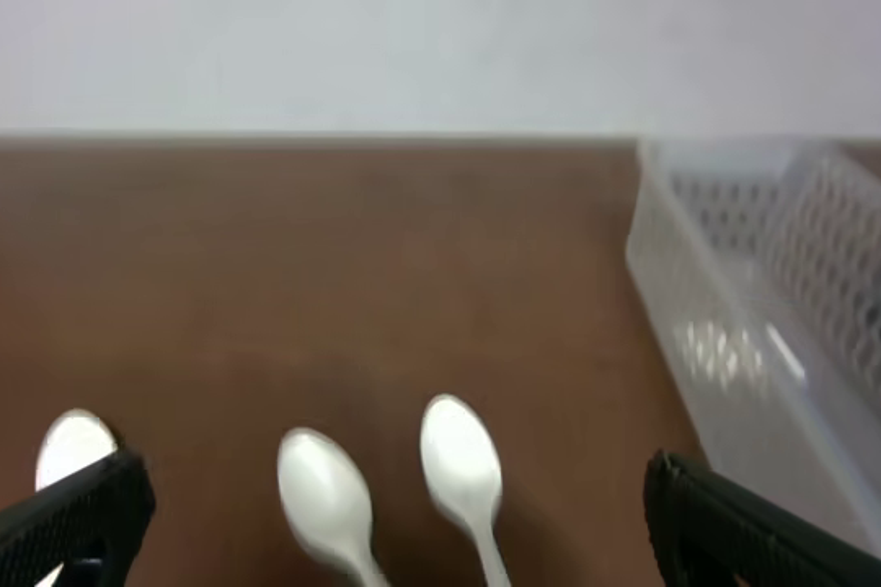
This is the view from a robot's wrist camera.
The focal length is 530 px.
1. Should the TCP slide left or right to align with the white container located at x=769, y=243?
right
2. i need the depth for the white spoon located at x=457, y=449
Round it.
about 10 in
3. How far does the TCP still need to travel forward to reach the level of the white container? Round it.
about 12 in
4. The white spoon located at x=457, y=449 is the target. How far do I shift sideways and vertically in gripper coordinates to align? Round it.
right: 1 in, down: 4 in
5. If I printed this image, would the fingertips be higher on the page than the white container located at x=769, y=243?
no
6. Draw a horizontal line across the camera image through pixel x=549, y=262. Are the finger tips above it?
no
